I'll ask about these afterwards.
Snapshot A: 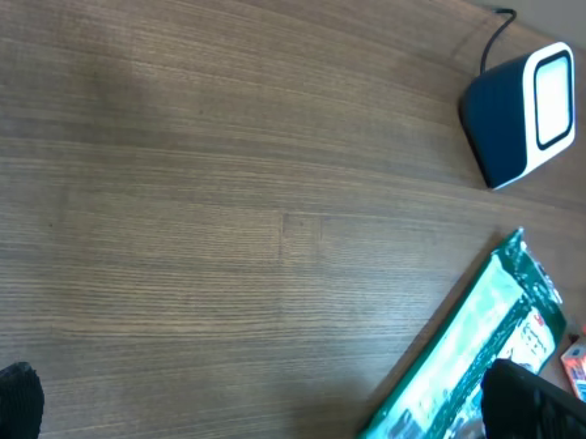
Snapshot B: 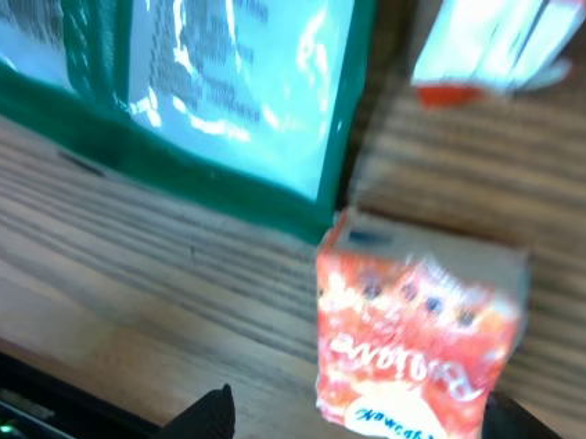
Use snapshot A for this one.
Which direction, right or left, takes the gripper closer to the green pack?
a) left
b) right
b)

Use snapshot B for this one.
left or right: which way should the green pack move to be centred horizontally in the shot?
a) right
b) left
a)

